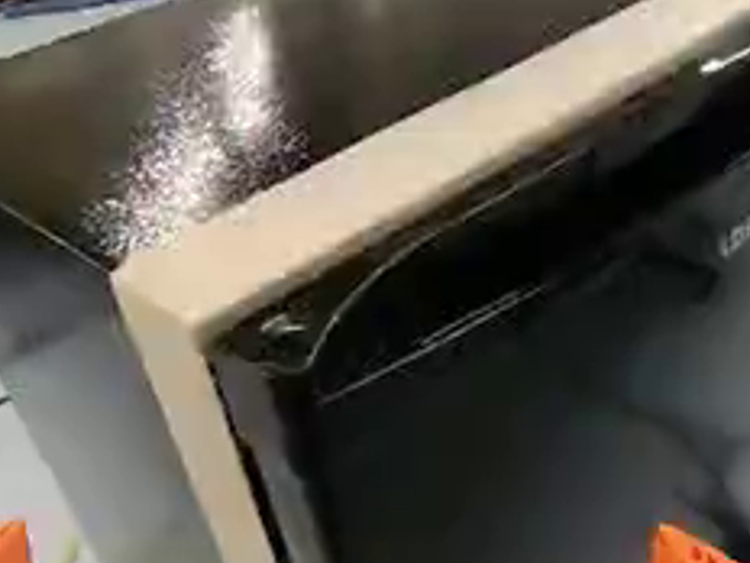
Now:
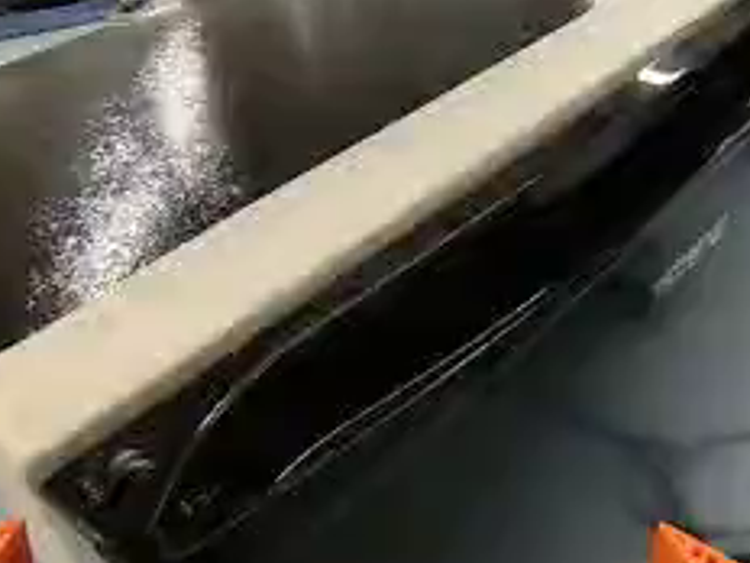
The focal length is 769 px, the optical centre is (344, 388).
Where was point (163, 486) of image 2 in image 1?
[310, 348]
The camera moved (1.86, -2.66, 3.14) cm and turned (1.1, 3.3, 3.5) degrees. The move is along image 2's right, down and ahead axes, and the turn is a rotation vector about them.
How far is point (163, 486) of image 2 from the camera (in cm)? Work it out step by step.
Match in image 1: (310, 348)
Lens distortion: small
With the camera's turn undone = (310, 348) rotated by (-1.1, -3.3, -3.5) degrees = (264, 366)
Parallax in y = 366 - 486 = -120 px
Pixels from centre = 366 - 388 = -22 px
Depth = (focal length · move down - pixels from centre · move ahead) / parallax = (769 · (-2.66) - (-22) · 3.14) / (-120) = (-2045.54 - (-69.08)) / (-120) = -1976.46 / (-120) = 16.5 cm
